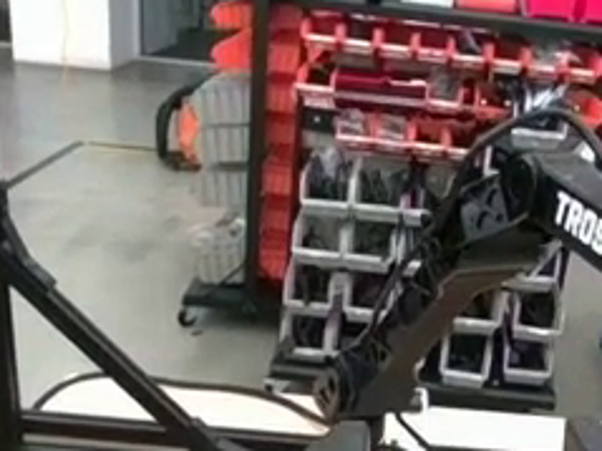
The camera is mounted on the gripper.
Input: Distance from camera: which is greater, the spot at column 1, row 220 or the spot at column 265, row 102?
Output: The spot at column 265, row 102 is more distant.
Input: How far off is the spot at column 537, row 1 from whoever took this picture?
Output: 2.16 m.
Input: How far does the spot at column 321, row 172 lie from the point of view of this shot?
Output: 2.39 m, roughly.
Input: Estimate depth: the spot at column 593, row 401.
Output: Roughly 2.61 m from the viewpoint.
Input: Which of the spot at column 452, row 353 and the spot at column 220, row 328 is at the front, depth-wise?
Output: the spot at column 452, row 353
Input: Please give distance of the spot at column 452, row 353 from the spot at column 593, row 401.
Output: Estimated: 0.54 m.
